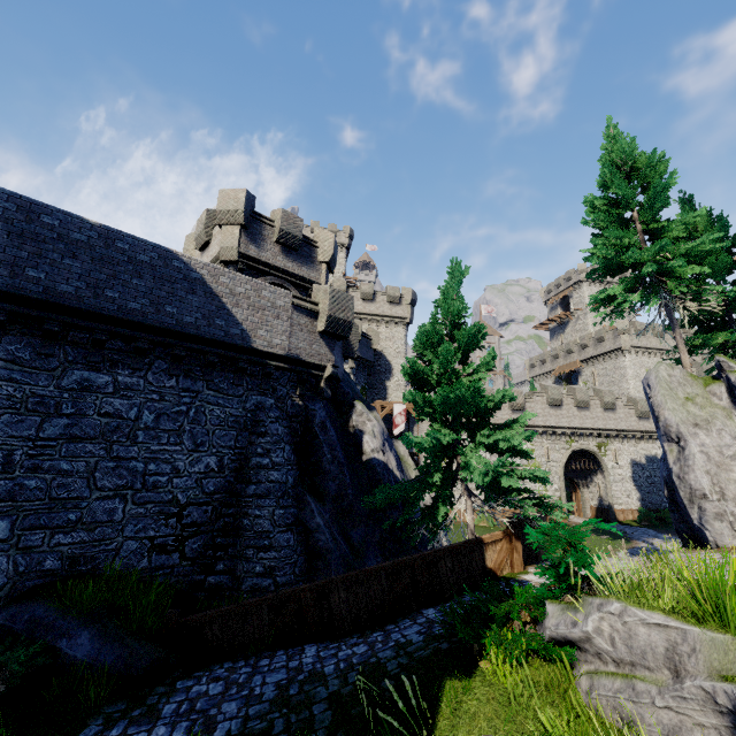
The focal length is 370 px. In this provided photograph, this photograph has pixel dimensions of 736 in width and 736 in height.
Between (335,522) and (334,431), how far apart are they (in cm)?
326

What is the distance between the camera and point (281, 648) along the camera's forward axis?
28.1ft

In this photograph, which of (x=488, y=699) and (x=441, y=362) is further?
(x=441, y=362)

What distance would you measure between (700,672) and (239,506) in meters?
10.9

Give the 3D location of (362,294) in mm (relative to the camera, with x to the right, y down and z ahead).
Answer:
(-560, -7900, 39812)

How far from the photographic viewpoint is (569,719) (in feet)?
14.4

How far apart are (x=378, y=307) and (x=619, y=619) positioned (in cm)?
3711

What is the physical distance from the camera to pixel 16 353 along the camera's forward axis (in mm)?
8969

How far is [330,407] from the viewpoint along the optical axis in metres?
15.6

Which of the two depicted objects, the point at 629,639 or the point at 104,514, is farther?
the point at 104,514

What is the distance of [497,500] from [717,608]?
21.2 feet

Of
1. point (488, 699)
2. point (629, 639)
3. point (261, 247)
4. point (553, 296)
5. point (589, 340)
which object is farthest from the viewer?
point (553, 296)

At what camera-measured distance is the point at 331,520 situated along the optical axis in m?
12.3

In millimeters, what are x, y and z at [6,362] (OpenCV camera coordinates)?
(-8669, -124, 8820)

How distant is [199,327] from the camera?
1155 cm

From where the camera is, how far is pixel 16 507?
853cm

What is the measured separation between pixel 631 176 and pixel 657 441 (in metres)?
30.9

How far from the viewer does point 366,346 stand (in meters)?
36.0

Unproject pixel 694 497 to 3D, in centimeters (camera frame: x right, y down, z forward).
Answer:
(963, 382, 1087)

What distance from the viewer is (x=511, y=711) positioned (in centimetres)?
474

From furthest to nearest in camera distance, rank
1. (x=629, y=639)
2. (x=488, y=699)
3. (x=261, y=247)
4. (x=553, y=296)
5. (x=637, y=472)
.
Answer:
(x=553, y=296), (x=637, y=472), (x=261, y=247), (x=488, y=699), (x=629, y=639)

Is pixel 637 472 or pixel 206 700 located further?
pixel 637 472

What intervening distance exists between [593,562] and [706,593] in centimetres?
172
